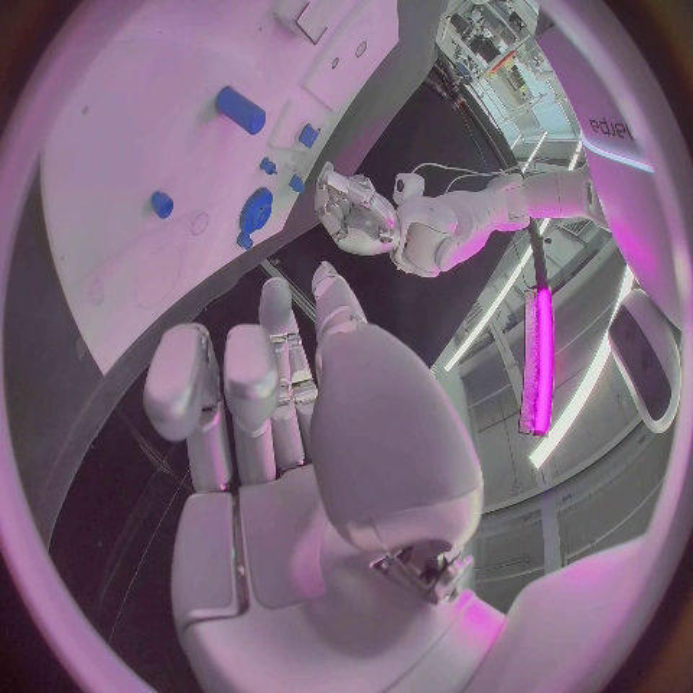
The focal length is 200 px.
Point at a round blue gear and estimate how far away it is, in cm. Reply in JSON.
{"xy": [256, 212], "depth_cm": 24.0}
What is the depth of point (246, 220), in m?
0.234
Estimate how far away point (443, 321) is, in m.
1.340
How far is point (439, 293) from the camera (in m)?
1.267
